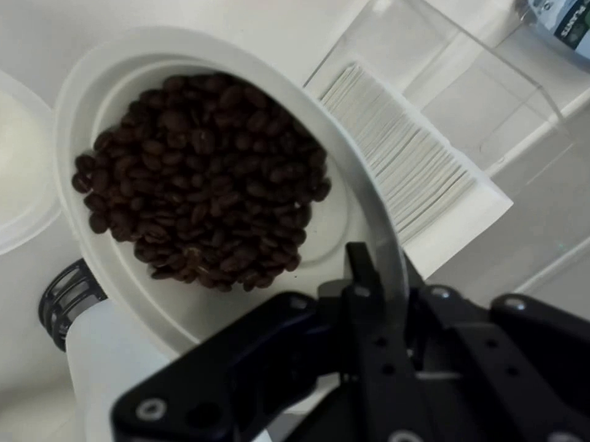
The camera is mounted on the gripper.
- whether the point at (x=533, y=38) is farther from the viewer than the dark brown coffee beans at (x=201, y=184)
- yes
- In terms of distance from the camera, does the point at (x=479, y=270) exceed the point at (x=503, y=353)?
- yes
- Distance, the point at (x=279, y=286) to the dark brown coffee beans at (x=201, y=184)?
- approx. 6.2 cm
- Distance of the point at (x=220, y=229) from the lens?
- approx. 18.9 cm
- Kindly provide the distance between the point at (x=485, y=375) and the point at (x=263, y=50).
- approx. 30.0 cm
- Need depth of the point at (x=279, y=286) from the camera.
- approx. 20.9 cm
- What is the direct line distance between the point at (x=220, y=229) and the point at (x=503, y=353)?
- approx. 12.4 cm
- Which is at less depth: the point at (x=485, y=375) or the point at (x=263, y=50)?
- the point at (x=485, y=375)
